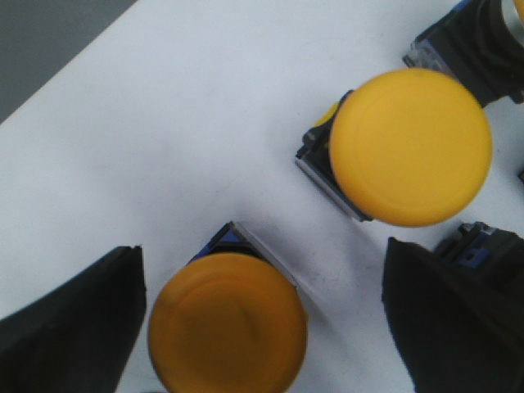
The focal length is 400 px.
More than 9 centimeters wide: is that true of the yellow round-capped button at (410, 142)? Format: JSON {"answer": false}
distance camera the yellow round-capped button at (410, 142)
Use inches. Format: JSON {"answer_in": 3.7}
